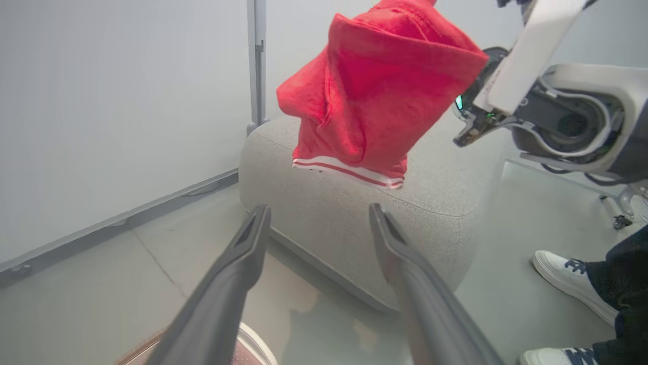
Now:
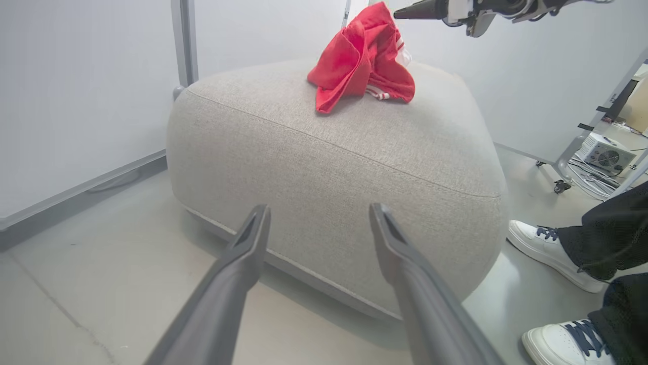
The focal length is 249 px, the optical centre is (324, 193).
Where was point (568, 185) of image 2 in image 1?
[628, 221]
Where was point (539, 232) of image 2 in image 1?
[568, 264]
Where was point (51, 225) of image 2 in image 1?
[160, 216]
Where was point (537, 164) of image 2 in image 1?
[601, 198]
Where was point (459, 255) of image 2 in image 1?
[426, 257]
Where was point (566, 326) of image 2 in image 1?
[566, 351]
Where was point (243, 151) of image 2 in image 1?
[286, 174]
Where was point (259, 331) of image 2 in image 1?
[288, 305]
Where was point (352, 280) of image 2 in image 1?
[355, 272]
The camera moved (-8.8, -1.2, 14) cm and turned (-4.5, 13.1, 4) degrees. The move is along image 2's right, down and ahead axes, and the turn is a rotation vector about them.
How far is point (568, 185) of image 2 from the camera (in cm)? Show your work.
In image 1: (628, 221)
Lens distortion: too large to triangulate
Depth ≈ 108.9 cm
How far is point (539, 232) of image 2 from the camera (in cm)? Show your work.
In image 1: (568, 264)
Lens distortion: too large to triangulate
Depth ≈ 70.8 cm
